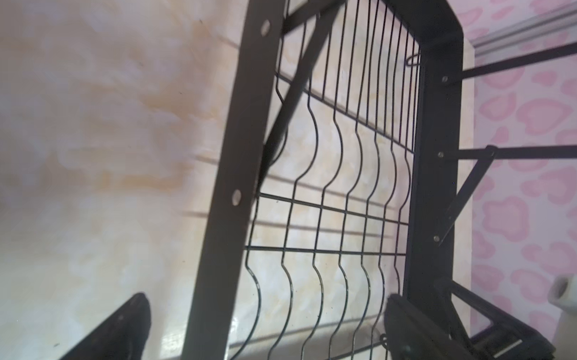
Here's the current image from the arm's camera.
**Question:** the depth at point (505, 126)? Use centimetres. Leave out the unit.
**Answer:** 59.8

**Question:** If I'm looking through this camera, how far away is point (40, 224)? Use centimetres. Leave out the unit.
**Answer:** 11.6

**Question:** Between point (173, 279) and point (505, 126), what's the distance? Use centimetres. Leave out the unit.
**Answer:** 74.1

**Question:** What is the true 3D distance from point (40, 224) to point (120, 102)? Use centimetres. Leave out the unit.
**Answer:** 7.7

**Question:** the depth at point (485, 183)? Use centimetres. Leave out the unit.
**Answer:** 61.5

